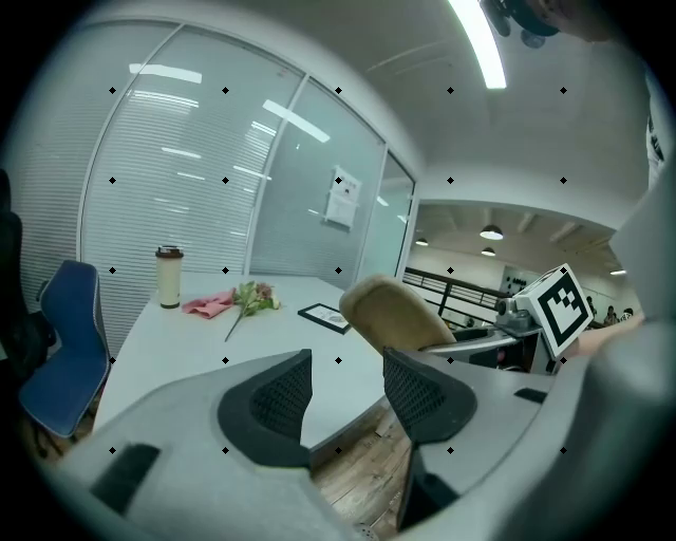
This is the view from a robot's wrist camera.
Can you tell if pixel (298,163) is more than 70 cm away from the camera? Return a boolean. true
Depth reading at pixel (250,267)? ~94.8 cm
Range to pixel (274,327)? ~45.2 cm
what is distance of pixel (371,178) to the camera ~151.3 cm
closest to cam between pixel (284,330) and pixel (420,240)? pixel (284,330)
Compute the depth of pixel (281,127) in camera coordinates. ~81.9 cm
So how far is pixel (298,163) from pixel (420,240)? ~371.6 cm
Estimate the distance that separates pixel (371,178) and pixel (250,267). ~142.6 cm
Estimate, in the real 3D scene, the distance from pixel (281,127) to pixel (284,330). ~123.8 cm
